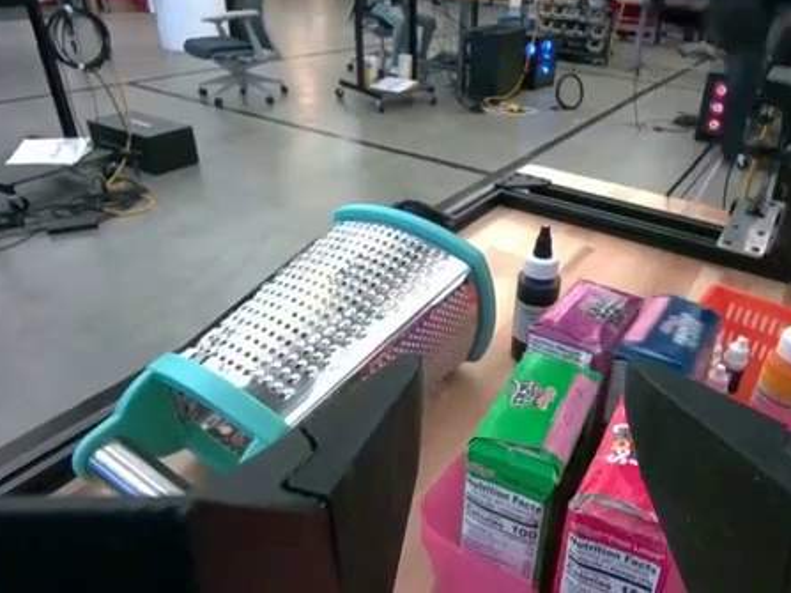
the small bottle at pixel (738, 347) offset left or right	Right 7.6 in
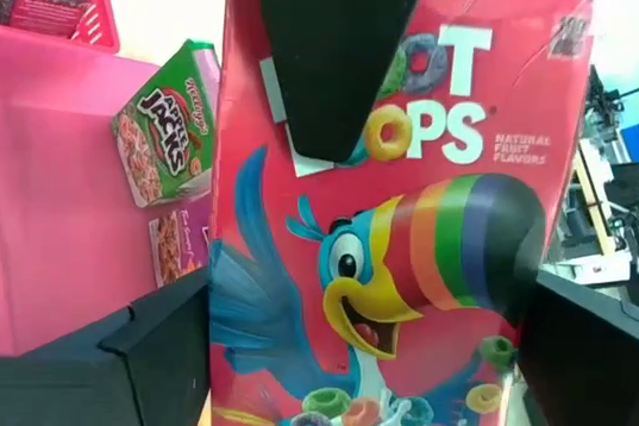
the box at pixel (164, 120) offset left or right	Left 4.8 in
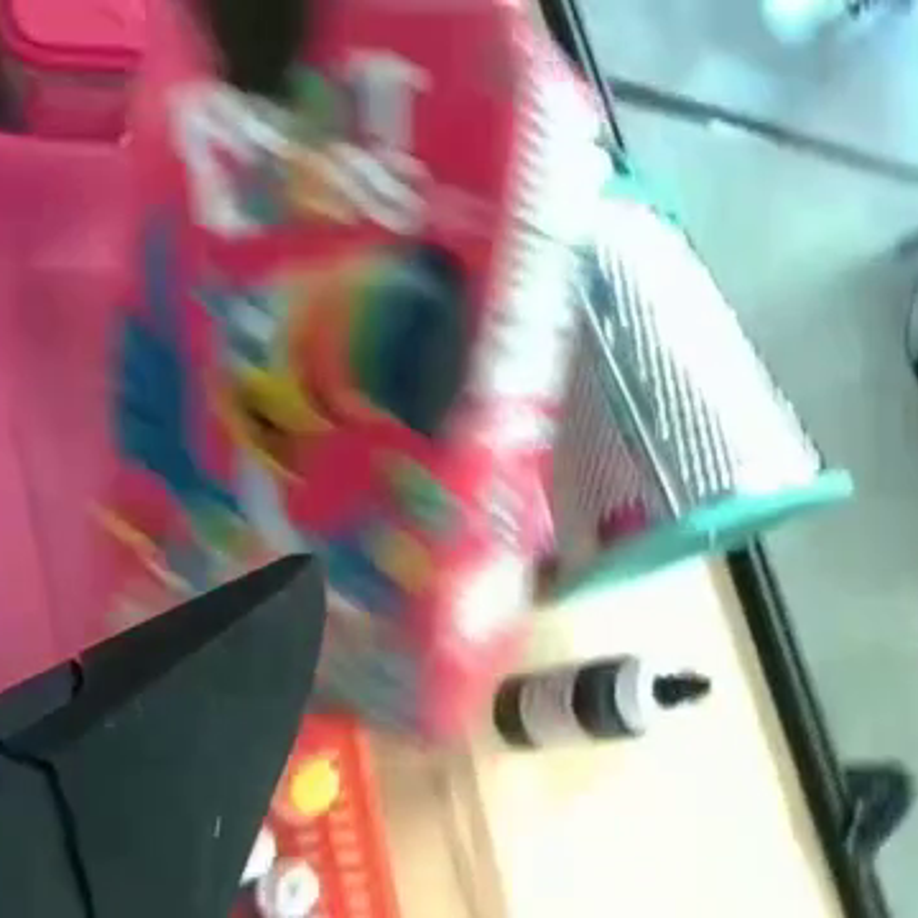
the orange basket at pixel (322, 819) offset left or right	Left 3.7 in
